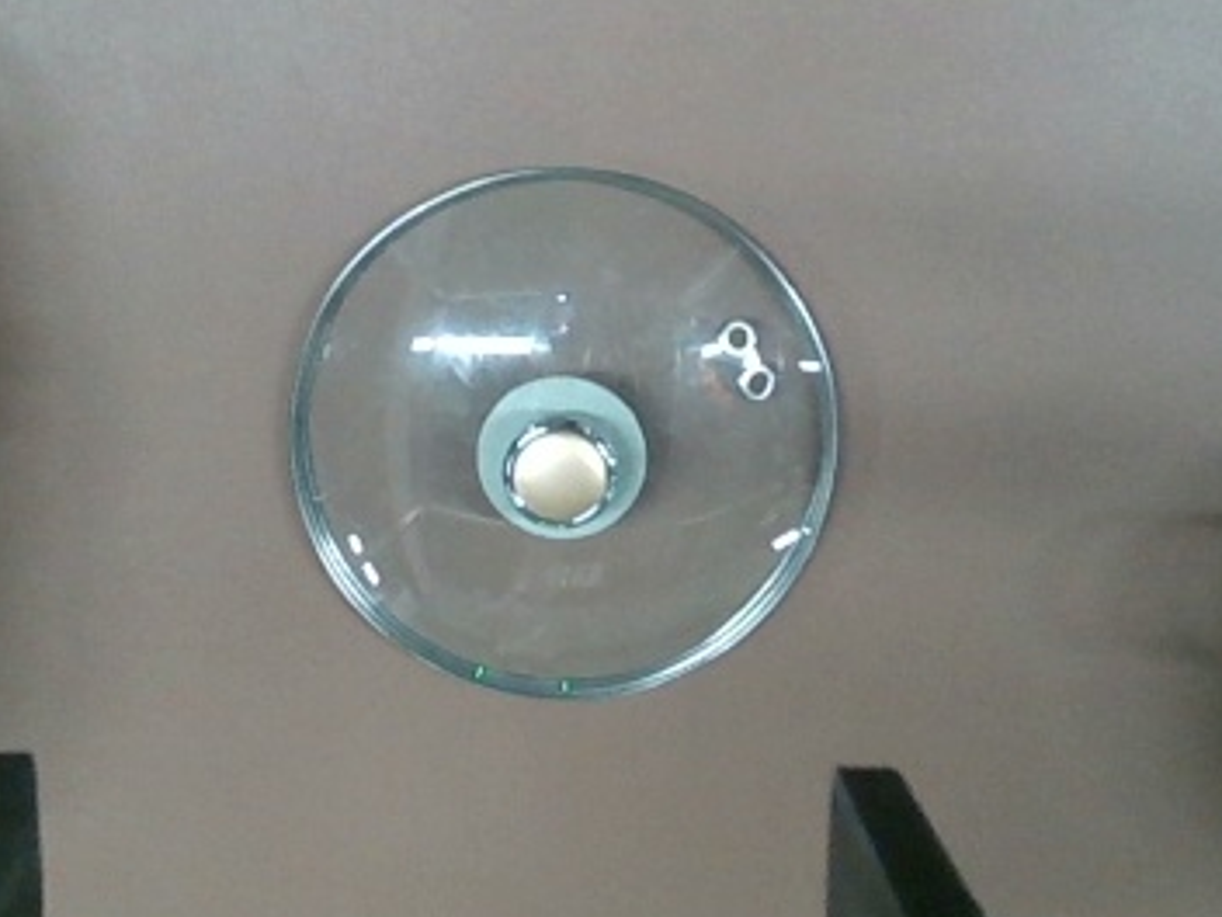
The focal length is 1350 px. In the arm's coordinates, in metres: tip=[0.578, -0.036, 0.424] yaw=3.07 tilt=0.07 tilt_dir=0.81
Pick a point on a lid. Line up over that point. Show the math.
Lid: at (567, 411)
Going straight down, the gripper lands at: (544, 330)
Gap right in the picture: about 0.010 m
Gap up in the picture: about -0.026 m
Picture right, in the arm's axes = (cos(yaw), sin(yaw)) = (cos(3.07), sin(3.07)) = (-0.997, 0.072)
Picture up, in the arm's axes = (-sin(yaw), cos(yaw)) = (-0.072, -0.997)
Move = gap right * picture right + gap up * picture up = 0.010 * (-0.997, 0.072) + (-0.026) * (-0.072, -0.997) = (-0.008, 0.027) m
Goal = tip + move = (0.578, -0.036) + (-0.008, 0.027) = (0.570, -0.009) m
Distance to move = sqrt((-0.008)^2 + 0.027^2) = 0.028 m
Lined up before the move (within 0.02 m)? 0.028 >= 0.02, so no
